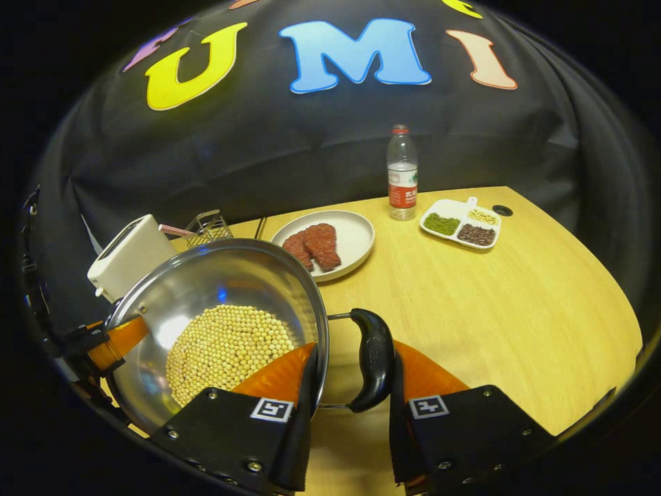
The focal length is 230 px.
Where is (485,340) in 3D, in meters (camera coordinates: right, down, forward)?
(0.196, 0.134, 0.207)

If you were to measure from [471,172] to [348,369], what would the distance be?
0.629 meters

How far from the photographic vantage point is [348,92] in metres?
0.393

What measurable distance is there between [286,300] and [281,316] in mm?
21

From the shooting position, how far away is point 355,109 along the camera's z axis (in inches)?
16.66

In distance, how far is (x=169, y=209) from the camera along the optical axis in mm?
551

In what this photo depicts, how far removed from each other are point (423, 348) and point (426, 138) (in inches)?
20.82

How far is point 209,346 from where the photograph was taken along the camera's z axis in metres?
0.187

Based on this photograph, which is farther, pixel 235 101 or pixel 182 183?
pixel 182 183

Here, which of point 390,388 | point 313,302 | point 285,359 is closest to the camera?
point 390,388

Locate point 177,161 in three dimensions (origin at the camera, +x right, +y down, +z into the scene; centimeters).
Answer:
(-43.9, -27.8, 46.7)

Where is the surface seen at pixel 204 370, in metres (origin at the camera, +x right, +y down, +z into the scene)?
(-0.129, 0.136, 0.161)

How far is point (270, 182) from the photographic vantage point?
1.765 feet

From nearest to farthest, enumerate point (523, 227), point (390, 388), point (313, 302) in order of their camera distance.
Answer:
point (390, 388), point (313, 302), point (523, 227)

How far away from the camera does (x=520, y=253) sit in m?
0.304

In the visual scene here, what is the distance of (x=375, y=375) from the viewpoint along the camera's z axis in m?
0.092

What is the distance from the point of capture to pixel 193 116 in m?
0.384

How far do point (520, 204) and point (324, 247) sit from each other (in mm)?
549

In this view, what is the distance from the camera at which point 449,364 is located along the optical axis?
199mm

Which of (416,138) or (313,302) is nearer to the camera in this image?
(313,302)

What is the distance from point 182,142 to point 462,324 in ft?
2.459

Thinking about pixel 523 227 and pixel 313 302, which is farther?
pixel 523 227

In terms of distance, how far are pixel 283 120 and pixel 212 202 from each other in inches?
12.70
